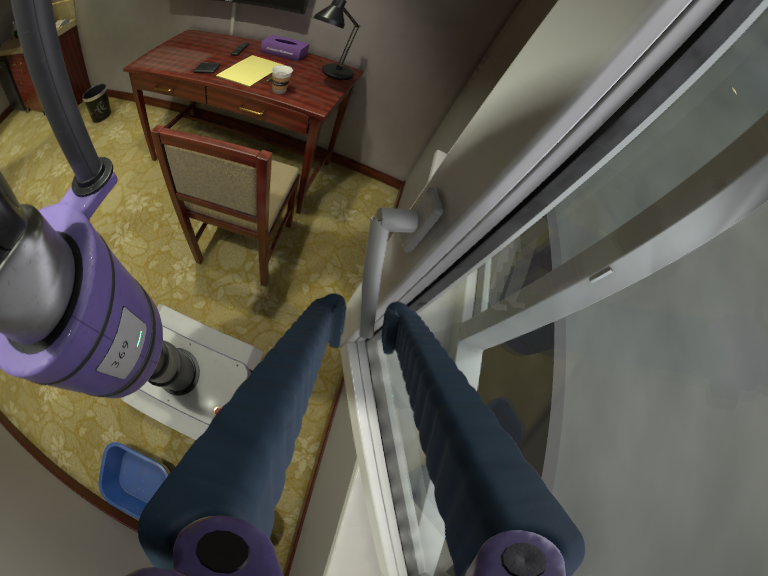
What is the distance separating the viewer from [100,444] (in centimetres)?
88.8

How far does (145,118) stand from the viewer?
1.238m

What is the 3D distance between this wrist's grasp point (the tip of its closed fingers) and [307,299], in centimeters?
133.7

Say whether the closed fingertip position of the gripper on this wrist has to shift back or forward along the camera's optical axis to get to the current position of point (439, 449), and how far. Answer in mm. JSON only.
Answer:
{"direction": "back", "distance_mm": 200}

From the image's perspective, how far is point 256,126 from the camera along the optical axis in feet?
6.048

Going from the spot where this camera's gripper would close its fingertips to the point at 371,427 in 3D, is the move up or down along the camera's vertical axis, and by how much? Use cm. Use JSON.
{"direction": "down", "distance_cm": 21.4}

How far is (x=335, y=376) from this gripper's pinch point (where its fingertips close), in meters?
1.259

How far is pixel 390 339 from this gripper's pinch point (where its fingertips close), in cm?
4.1

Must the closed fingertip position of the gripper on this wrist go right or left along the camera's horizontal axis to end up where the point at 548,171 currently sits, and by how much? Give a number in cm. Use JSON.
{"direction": "right", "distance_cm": 12.9}

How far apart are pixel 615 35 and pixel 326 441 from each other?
1462 mm

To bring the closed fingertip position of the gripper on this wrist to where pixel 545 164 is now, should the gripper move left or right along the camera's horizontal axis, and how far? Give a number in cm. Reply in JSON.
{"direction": "right", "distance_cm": 12.3}

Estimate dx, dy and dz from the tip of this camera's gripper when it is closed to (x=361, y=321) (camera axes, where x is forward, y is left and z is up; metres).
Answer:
(-0.003, 0.002, 0.002)

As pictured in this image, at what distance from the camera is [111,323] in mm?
345

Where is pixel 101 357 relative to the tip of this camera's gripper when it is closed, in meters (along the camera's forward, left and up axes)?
(0.032, 0.433, -0.077)

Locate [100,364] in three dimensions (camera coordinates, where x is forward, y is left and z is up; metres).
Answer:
(0.333, 0.461, -0.124)

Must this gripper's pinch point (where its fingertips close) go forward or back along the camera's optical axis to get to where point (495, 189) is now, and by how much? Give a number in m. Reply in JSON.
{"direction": "back", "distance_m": 0.113}

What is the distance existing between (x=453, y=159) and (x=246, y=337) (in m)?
1.424

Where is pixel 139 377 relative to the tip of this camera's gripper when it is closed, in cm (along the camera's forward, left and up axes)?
(17.9, 49.6, -15.4)

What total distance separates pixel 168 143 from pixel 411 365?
99.8 cm

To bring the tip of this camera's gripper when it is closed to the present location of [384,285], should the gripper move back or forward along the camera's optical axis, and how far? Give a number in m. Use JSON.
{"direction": "forward", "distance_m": 0.067}
